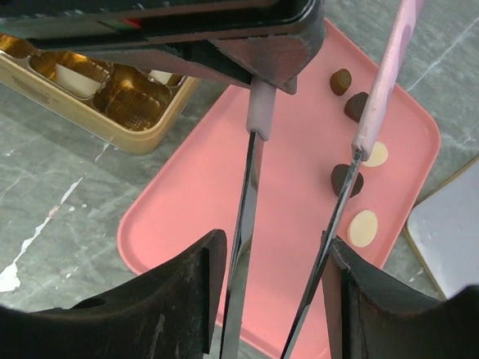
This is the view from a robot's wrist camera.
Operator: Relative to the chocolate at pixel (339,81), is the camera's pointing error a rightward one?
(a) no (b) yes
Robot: a
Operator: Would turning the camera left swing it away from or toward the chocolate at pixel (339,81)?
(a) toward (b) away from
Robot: b
